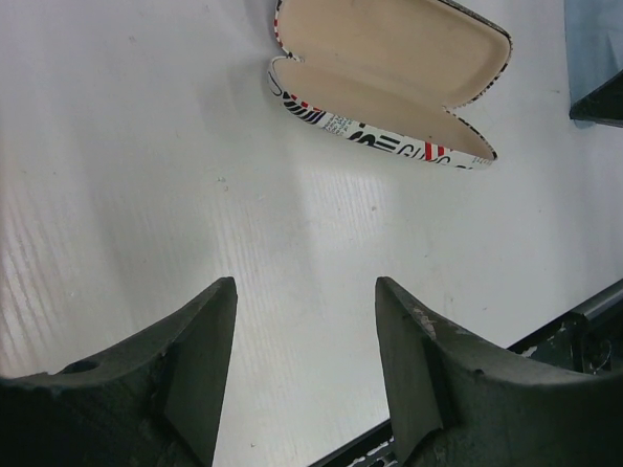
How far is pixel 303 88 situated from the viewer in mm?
216

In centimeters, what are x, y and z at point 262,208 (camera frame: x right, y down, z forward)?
(-2.9, -1.4, 23.8)

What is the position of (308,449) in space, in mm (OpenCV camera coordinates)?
(-2, 140, 263)

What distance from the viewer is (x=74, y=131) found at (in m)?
0.190

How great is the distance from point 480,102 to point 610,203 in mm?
216

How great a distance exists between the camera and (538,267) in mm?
366

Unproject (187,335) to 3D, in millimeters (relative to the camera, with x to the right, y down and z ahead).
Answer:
(-27, 23, 90)

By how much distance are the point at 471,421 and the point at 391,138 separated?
0.177 m

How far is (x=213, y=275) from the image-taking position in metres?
0.226

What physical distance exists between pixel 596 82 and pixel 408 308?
412 mm

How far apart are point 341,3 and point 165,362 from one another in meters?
0.219

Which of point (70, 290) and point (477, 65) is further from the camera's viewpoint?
point (477, 65)

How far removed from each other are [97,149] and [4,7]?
0.223ft

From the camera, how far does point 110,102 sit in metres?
0.197

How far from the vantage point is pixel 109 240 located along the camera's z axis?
7.90 inches

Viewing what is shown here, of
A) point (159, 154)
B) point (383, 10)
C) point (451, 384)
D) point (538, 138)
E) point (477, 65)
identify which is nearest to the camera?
point (451, 384)

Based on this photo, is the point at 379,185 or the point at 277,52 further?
the point at 379,185

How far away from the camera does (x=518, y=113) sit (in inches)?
13.38

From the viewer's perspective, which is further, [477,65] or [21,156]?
[477,65]

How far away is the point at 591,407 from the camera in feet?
0.133

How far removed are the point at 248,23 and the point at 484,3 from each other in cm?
20.0

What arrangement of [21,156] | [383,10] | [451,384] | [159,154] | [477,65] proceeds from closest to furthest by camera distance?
[451,384], [21,156], [159,154], [383,10], [477,65]

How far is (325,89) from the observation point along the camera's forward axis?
0.761 feet
